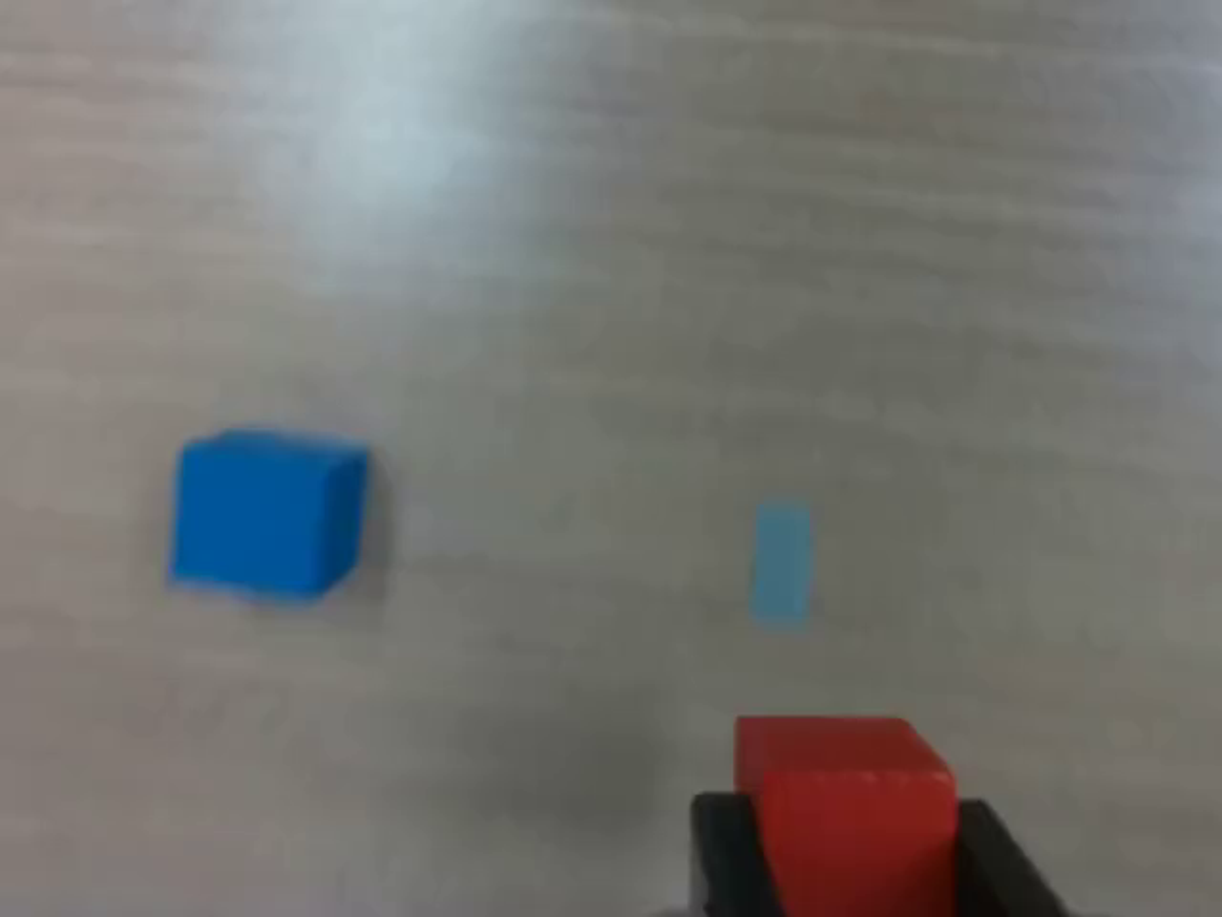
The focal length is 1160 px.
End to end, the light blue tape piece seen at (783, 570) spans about 2.3 centimetres.
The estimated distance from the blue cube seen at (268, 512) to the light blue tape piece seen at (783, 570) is 9.4 centimetres.
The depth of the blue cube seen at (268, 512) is 19.8 centimetres.
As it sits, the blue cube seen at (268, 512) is 2.7 centimetres tall.
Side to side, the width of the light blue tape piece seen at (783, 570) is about 1.1 centimetres.
